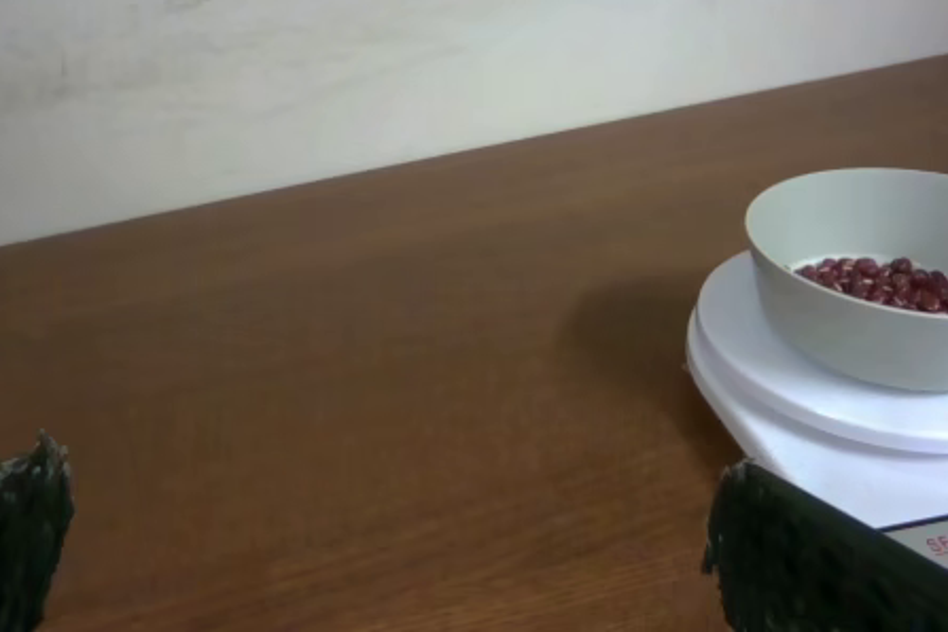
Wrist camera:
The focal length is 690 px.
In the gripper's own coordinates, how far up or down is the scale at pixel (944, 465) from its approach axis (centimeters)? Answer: Move the gripper 11.1cm down.
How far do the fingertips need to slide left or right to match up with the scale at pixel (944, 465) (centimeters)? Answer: 20.3cm to the right, approximately.
